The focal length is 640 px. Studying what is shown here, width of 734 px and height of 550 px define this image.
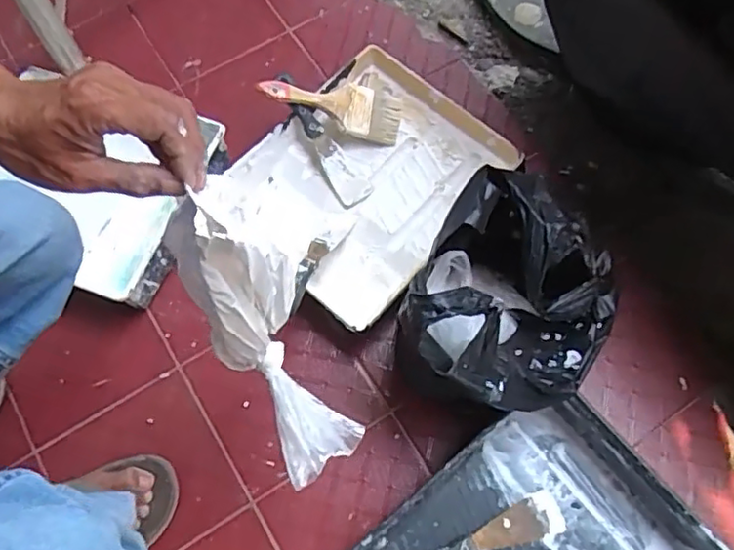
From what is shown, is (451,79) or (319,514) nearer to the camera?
(319,514)

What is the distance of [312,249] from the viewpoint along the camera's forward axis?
84.6 cm

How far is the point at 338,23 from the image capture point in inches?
41.19

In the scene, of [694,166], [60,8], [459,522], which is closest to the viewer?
[459,522]

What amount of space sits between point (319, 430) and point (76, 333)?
1.517 ft

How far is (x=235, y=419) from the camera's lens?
0.819 m

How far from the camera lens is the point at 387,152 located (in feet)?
3.038

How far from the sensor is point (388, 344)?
846 millimetres

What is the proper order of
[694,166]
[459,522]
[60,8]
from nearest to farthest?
[459,522], [694,166], [60,8]

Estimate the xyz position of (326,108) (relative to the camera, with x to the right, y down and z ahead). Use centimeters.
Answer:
(-5.7, -23.3, 89.6)

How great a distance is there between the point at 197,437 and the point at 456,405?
13.12 inches

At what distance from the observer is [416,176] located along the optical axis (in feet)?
3.000

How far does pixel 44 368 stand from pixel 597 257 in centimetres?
74.0

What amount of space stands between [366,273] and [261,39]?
1.555ft

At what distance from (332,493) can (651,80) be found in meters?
0.645

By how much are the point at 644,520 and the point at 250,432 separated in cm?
49.4

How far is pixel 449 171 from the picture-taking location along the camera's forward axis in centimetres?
90.9

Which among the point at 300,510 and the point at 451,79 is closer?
the point at 300,510

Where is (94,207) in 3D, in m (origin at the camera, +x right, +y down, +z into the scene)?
(-0.386, -0.096, 0.911)

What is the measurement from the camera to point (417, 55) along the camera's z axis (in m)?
1.038

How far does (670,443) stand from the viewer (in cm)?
79.7

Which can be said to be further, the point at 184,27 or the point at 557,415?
the point at 184,27

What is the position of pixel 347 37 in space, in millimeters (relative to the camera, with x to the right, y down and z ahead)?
(-31, -385, 1035)
